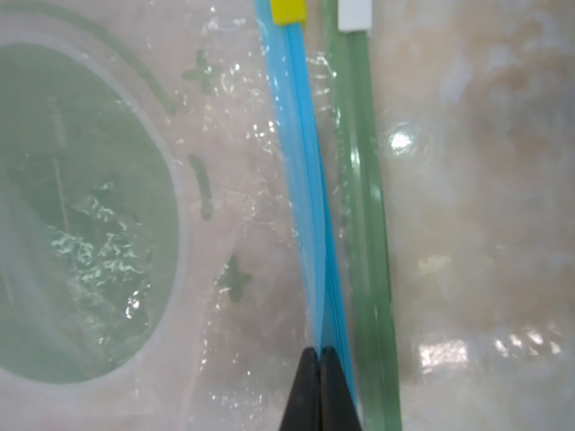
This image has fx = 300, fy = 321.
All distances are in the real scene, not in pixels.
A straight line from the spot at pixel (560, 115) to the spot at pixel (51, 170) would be 157 millimetres long.
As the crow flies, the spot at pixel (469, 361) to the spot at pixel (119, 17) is 147 millimetres.
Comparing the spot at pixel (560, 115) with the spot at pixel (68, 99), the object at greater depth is the spot at pixel (68, 99).
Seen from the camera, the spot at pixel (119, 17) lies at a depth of 93 millimetres.
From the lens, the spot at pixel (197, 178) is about 97 millimetres away.
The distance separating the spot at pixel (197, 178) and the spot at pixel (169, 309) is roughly 42 millimetres.
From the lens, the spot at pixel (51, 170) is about 105 millimetres away.
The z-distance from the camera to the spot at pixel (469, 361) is 92 millimetres.
